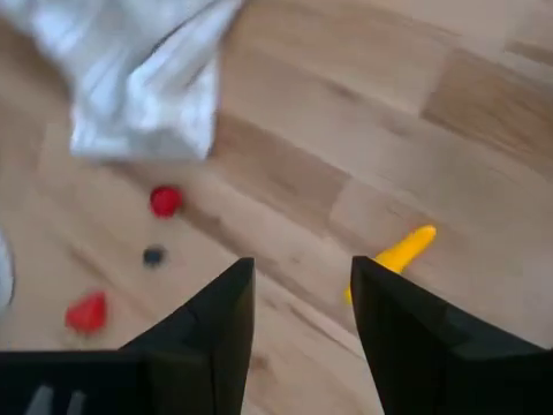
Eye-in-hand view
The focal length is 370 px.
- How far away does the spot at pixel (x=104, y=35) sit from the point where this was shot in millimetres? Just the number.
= 267
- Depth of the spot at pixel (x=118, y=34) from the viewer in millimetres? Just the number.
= 258
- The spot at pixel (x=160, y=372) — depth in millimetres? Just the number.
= 39
